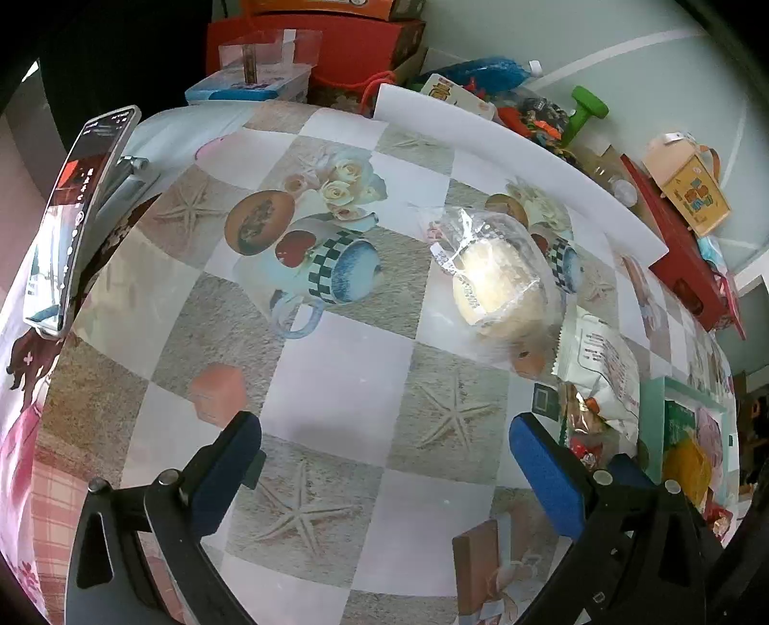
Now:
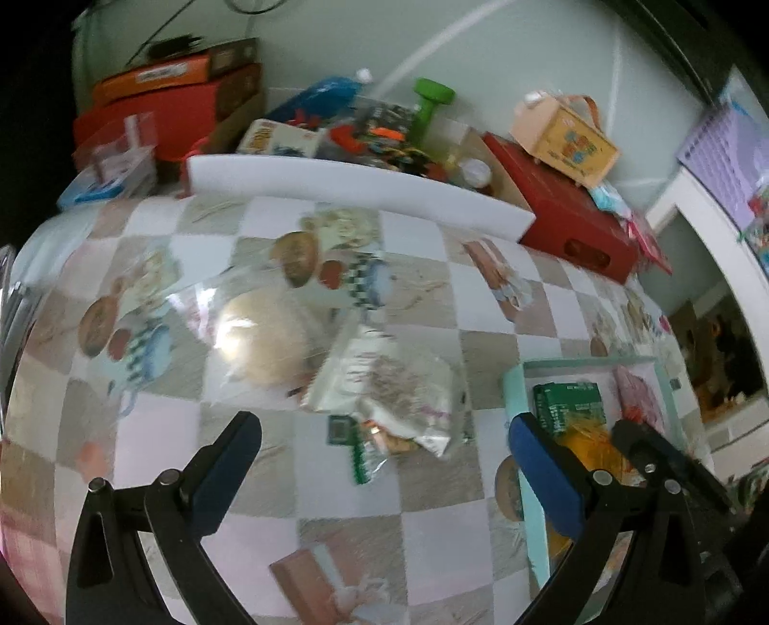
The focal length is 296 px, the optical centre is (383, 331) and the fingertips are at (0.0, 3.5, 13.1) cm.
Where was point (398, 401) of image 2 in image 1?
[615, 384]
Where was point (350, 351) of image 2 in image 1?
[579, 329]
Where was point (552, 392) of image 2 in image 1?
[672, 409]
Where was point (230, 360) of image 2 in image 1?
[493, 303]
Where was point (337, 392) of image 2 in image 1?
[580, 365]
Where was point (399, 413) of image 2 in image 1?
[616, 395]
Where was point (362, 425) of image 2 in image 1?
[570, 401]
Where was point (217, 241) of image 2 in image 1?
[431, 174]
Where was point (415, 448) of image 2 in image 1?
[603, 429]
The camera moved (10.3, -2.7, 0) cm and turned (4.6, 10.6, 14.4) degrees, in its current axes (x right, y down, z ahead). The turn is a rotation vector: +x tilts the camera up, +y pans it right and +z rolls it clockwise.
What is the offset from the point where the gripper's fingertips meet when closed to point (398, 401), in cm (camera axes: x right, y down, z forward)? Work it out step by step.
In image 1: (615, 384)
Lens distortion: too large to triangulate
Estimated depth ~ 14.8 cm
Right of the camera = (x - centre x) * depth / focal length = (398 - 383) * 14.8 / 296 = 0.8 cm
Down from the camera = (y - centre y) * depth / focal length = (401 - 331) * 14.8 / 296 = 3.5 cm
From the fingertips = (right, down, depth) - fingertips = (0.8, 3.5, 14.8) - (0.0, 3.5, 13.1) = (0.8, 0.0, 1.7) cm
Would closing now pinch that exact spot? no
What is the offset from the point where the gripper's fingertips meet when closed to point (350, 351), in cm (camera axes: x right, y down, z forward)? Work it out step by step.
In image 1: (579, 329)
Lens distortion: too large to triangulate
Estimated depth ~ 16.6 cm
Right of the camera = (x - centre x) * depth / focal length = (350 - 383) * 16.6 / 296 = -1.9 cm
Down from the camera = (y - centre y) * depth / focal length = (351 - 331) * 16.6 / 296 = 1.1 cm
From the fingertips = (right, down, depth) - fingertips = (-1.9, 1.1, 16.6) - (0.0, 3.5, 13.1) = (-1.9, -2.4, 3.5) cm
Would closing now pinch that exact spot? no
